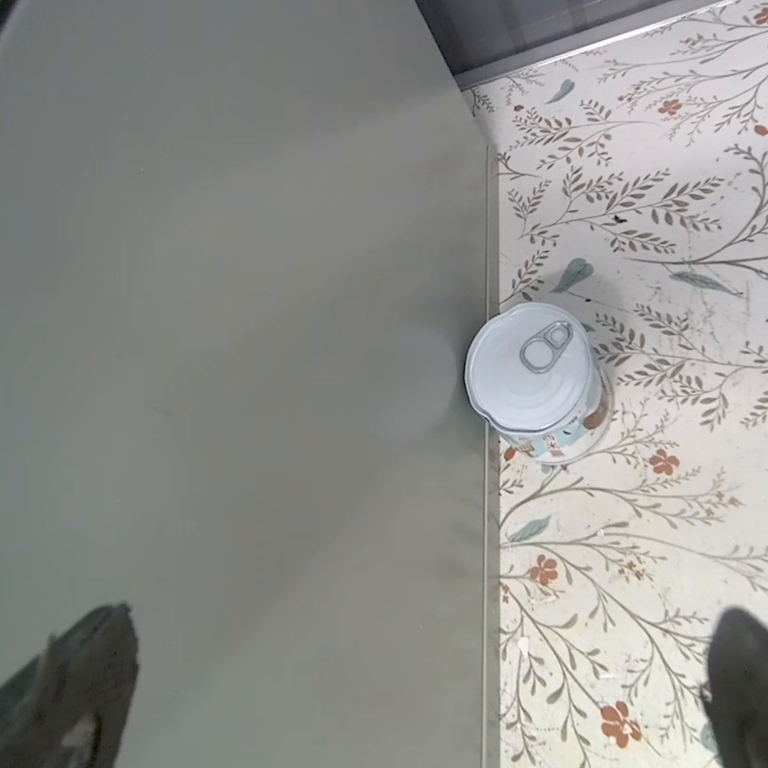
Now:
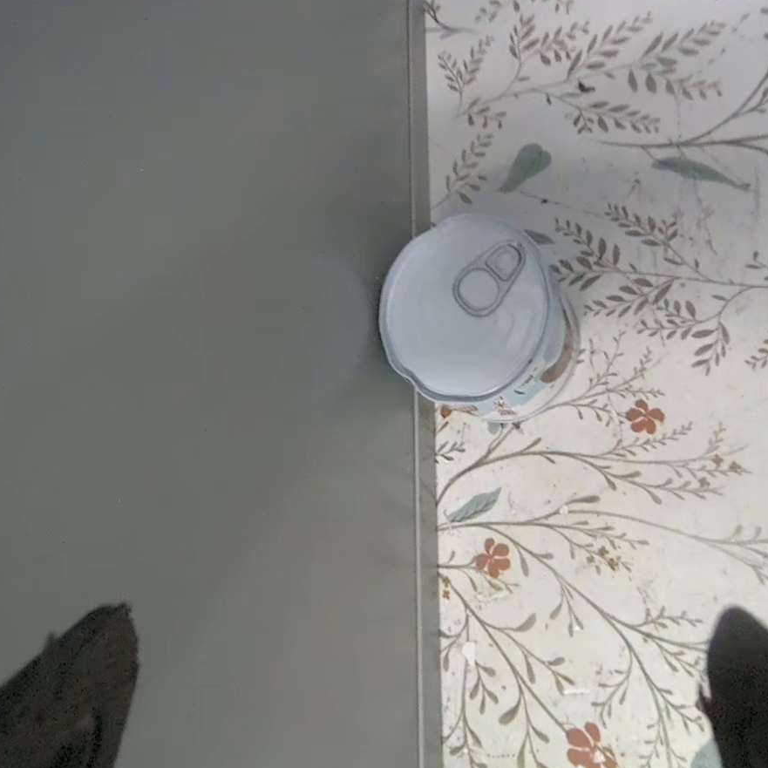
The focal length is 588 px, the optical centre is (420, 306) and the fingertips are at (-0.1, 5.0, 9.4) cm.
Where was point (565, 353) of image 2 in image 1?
[602, 408]
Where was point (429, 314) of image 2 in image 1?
[501, 370]
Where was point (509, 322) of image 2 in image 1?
[560, 379]
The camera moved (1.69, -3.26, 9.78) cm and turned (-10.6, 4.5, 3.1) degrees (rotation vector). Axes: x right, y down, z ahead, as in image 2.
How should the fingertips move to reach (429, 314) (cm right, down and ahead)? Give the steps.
Same point in image 1: (501, 370)
Lens distortion: small, but non-square pixels can throw off triangulation
Estimated depth ≈ 24.4 cm
Right of the camera = (x - centre x) · depth / focal length = (429 - 420) · 24.4 / 588 = 0.4 cm
Down from the camera = (y - centre y) · depth / focal length = (314 - 306) · 24.4 / 588 = 0.3 cm
From the fingertips = (right, down, depth) - fingertips = (0.4, 0.3, 24.4) - (-0.1, 5.0, 9.4) = (0.5, -4.7, 15.0) cm
Would closing now pinch that exact spot? no
